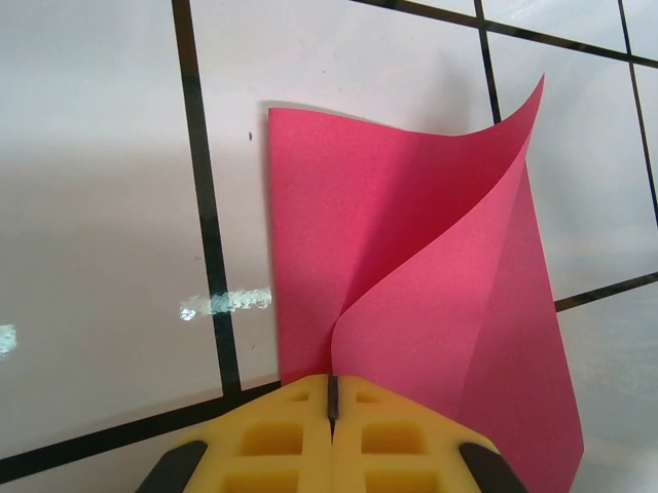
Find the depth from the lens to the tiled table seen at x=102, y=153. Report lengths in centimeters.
7.9 cm

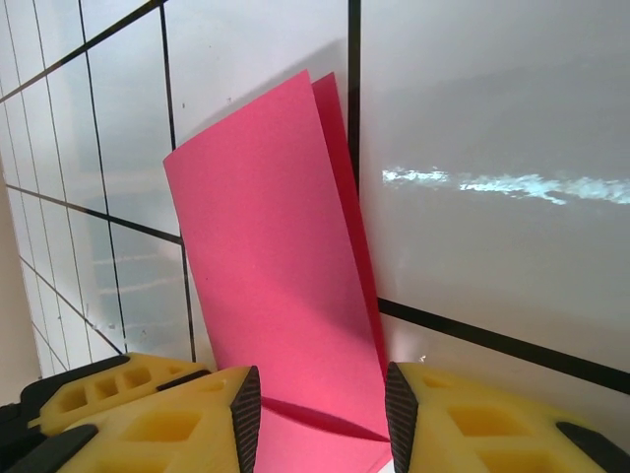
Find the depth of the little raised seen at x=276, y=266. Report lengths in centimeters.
13.0 cm

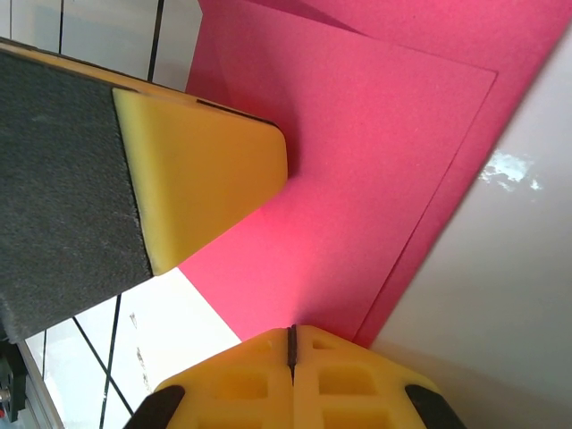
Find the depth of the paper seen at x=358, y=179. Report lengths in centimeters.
8.1 cm

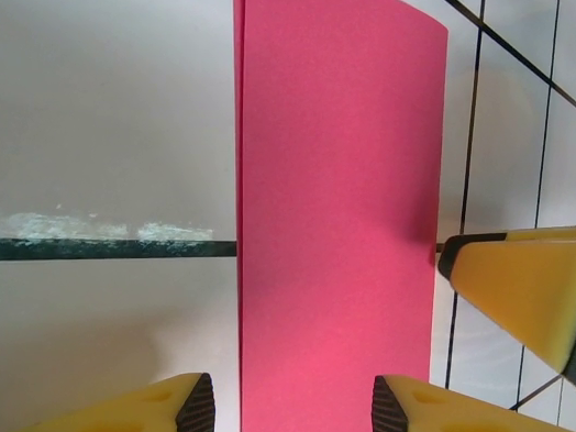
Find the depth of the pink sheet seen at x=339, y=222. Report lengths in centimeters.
13.8 cm

